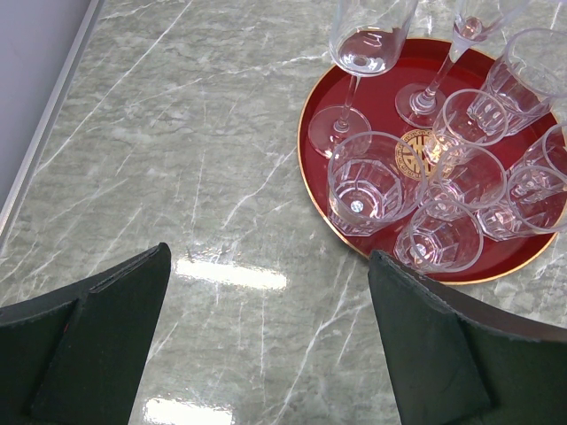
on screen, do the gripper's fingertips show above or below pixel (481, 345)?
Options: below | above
above
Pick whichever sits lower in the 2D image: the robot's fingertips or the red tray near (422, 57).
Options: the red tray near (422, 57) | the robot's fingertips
the robot's fingertips
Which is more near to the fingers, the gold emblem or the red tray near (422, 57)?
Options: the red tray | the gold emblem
the gold emblem
